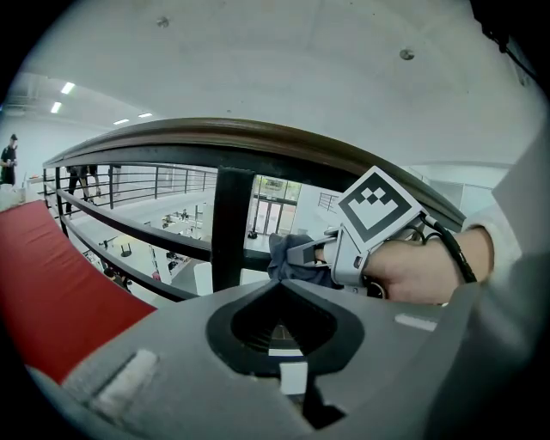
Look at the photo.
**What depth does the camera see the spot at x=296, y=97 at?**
110.6 inches

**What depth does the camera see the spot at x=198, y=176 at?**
179.6 inches

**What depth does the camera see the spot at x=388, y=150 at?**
109.9 inches

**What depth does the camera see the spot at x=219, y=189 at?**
7.4 inches

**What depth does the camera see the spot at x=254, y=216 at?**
327.6 inches

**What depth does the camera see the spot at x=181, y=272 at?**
153.7 inches

